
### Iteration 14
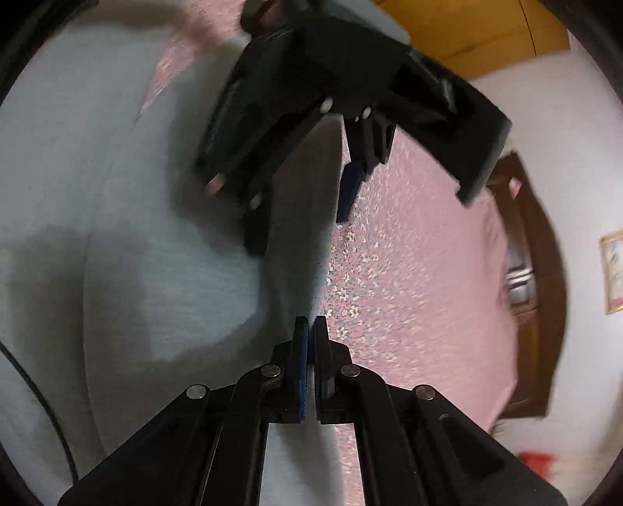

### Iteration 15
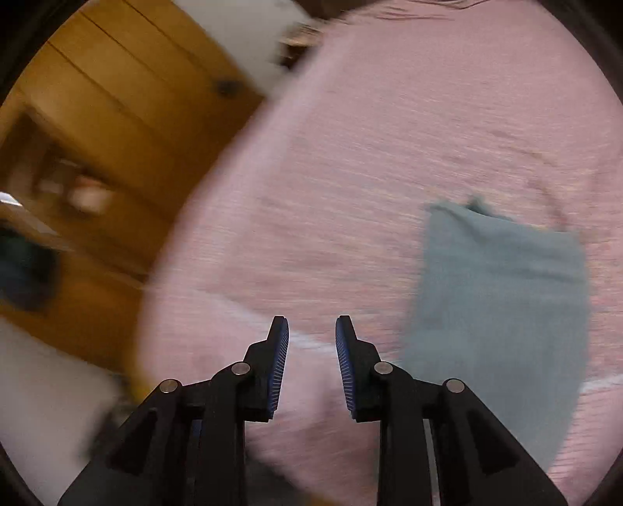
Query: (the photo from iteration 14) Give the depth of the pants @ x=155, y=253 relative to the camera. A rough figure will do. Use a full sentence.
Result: Relative to the camera, the pants @ x=155, y=253 sits at a depth of 11 centimeters.
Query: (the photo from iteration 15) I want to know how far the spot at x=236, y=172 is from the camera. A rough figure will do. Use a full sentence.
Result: Relative to the camera, the spot at x=236, y=172 sits at a depth of 46 centimeters.
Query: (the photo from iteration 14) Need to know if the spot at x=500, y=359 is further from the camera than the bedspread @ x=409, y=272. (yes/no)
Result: yes
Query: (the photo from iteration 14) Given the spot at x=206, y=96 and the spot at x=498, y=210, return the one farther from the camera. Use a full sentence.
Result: Of the spot at x=206, y=96 and the spot at x=498, y=210, the more distant from the viewpoint is the spot at x=498, y=210.
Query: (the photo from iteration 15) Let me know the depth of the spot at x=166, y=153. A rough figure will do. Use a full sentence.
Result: The spot at x=166, y=153 appears at a camera distance of 138 centimeters.
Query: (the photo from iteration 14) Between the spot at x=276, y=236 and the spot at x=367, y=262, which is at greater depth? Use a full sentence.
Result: Of the two, the spot at x=276, y=236 and the spot at x=367, y=262, the farther is the spot at x=367, y=262.
